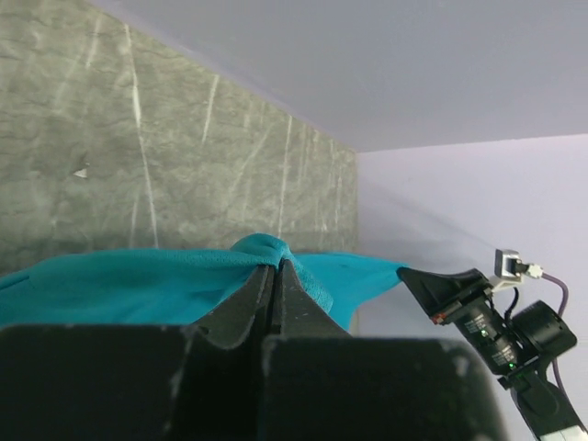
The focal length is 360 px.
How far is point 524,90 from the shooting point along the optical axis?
39.2 centimetres

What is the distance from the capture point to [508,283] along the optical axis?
1.696 ft

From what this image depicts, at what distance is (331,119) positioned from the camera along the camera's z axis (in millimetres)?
480

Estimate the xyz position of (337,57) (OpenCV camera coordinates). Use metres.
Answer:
(0.037, -0.136, 0.294)

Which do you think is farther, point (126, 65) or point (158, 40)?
point (158, 40)

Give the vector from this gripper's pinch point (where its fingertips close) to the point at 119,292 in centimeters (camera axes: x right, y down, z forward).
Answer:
(-7.8, 1.6, 2.4)

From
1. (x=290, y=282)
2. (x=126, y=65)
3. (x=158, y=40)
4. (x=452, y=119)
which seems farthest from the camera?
(x=452, y=119)

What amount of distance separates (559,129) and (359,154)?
0.342 meters

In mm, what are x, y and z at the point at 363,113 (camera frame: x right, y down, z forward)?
(91, -141, 463)

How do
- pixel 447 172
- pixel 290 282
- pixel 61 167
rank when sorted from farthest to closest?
pixel 447 172 → pixel 61 167 → pixel 290 282

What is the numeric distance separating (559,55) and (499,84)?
6.9cm

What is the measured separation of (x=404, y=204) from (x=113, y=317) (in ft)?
2.114

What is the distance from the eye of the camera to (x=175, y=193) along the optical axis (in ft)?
0.844

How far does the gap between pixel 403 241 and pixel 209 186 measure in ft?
1.754

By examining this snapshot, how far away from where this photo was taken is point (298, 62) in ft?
0.994

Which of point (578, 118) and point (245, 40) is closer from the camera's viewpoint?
point (245, 40)

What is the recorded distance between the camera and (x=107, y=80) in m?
0.206

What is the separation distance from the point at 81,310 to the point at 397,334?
0.676m

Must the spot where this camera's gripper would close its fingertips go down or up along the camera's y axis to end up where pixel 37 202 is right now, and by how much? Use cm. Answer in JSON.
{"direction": "up", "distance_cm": 2.7}

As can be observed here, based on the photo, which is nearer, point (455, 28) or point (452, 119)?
point (455, 28)

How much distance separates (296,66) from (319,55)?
26 millimetres

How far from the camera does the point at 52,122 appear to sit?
17.7 cm

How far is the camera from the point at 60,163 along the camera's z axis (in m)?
0.181

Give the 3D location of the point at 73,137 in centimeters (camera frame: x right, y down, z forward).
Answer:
(-11.5, -4.5, 18.7)

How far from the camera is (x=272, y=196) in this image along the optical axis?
394 mm

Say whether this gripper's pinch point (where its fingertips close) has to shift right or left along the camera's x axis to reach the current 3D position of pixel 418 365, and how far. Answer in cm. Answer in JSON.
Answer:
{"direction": "right", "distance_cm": 1.7}

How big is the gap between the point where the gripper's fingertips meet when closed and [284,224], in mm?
272
